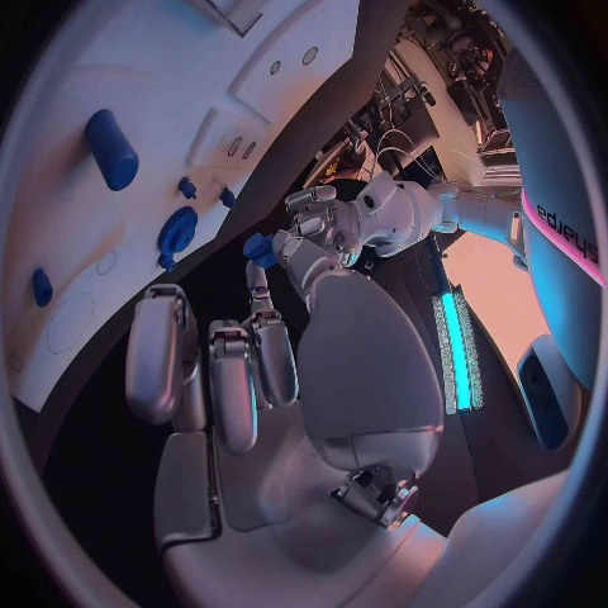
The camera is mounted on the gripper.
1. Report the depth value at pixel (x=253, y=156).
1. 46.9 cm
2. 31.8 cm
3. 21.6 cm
3
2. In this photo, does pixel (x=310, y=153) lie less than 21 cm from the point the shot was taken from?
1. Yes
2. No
2
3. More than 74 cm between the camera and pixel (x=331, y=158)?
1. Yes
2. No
1
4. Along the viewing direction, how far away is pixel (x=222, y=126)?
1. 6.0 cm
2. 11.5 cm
2
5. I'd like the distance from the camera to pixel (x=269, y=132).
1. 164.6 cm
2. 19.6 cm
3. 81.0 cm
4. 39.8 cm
2
